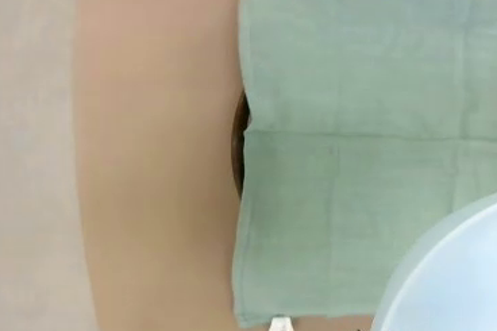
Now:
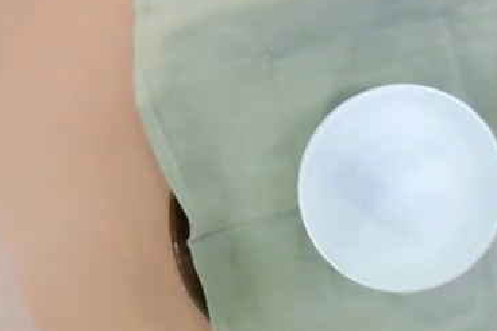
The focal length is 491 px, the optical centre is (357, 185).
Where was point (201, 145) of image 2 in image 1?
[273, 68]
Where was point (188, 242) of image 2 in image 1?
[244, 132]
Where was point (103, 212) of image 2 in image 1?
[175, 99]
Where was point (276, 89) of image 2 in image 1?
[336, 45]
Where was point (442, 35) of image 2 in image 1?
[458, 42]
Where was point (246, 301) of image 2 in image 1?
[269, 192]
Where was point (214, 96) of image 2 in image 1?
[292, 36]
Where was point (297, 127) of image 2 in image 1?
[343, 75]
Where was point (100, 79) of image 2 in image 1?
out of view
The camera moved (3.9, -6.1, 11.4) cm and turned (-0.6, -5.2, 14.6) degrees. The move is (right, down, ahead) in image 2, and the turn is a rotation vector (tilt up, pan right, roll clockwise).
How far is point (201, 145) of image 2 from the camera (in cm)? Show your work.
Match in image 1: (273, 68)
Lens distortion: too large to triangulate
Estimated depth ≈ 29.1 cm
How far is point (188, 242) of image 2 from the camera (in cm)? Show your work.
Match in image 1: (244, 132)
Lens distortion: too large to triangulate
Estimated depth ≈ 28.7 cm
